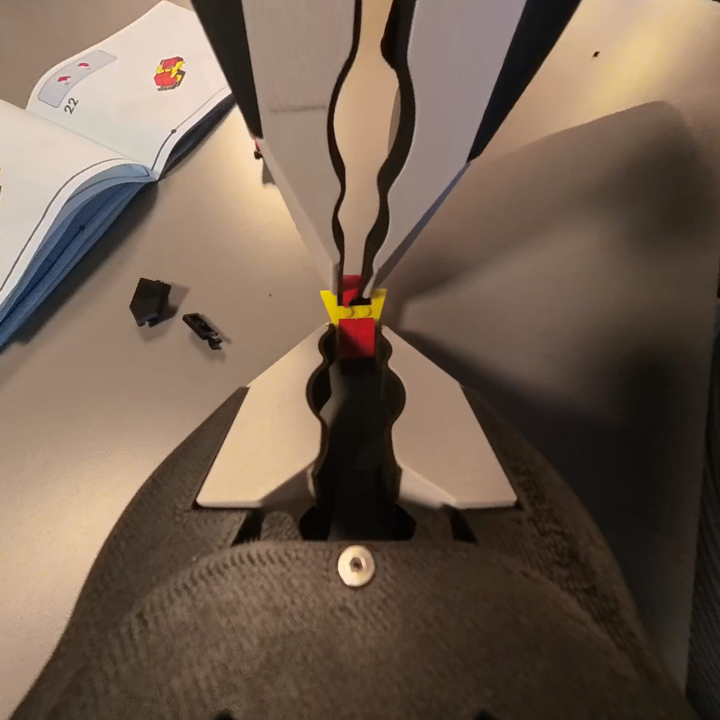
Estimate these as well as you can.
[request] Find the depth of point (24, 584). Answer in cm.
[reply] 12.0
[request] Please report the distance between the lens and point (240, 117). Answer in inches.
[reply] 7.6
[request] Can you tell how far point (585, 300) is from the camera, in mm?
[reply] 163
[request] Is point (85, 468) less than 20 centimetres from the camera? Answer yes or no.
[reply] Yes.
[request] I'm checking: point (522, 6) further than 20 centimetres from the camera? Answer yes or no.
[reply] No.
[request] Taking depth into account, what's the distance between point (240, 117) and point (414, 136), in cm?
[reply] 16.9
